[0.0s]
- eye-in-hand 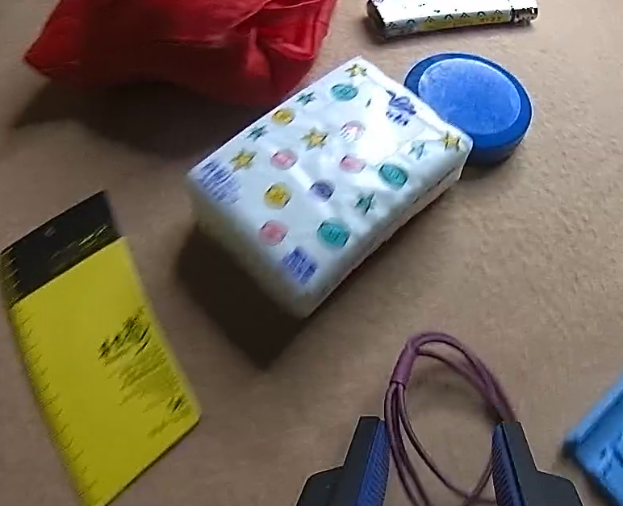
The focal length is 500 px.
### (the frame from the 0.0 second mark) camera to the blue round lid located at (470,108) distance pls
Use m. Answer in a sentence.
The camera is separated from the blue round lid located at (470,108) by 0.170 m.

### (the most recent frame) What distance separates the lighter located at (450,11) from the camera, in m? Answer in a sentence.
The depth of the lighter located at (450,11) is 0.197 m.

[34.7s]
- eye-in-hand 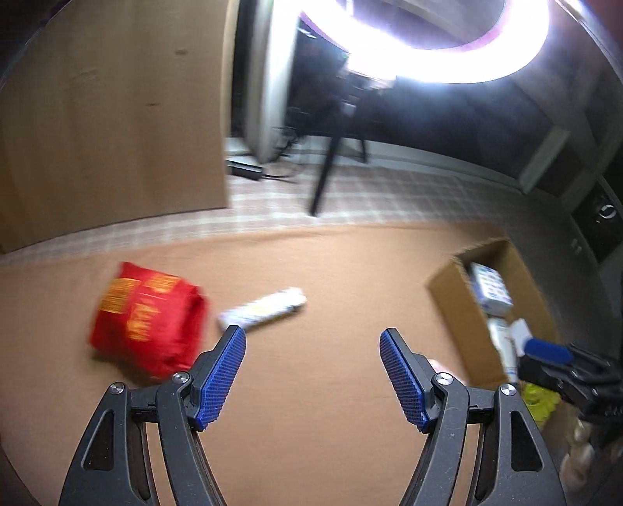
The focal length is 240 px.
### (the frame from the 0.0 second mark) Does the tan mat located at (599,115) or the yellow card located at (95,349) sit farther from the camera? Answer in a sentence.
For the tan mat located at (599,115) versus the yellow card located at (95,349), the deeper object is the tan mat.

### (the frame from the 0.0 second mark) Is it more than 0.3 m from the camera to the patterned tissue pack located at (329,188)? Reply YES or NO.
NO

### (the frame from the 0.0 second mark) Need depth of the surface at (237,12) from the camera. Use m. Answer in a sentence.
Along the camera's viewing axis, the surface at (237,12) is 0.157 m out.

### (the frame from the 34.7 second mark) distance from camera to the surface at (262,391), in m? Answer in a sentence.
Relative to the camera, the surface at (262,391) sits at a depth of 0.185 m.

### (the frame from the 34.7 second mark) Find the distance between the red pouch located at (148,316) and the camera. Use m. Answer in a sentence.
The camera is separated from the red pouch located at (148,316) by 0.158 m.

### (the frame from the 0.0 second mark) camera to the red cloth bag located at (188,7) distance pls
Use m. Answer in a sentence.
The range from the camera to the red cloth bag located at (188,7) is 0.158 m.

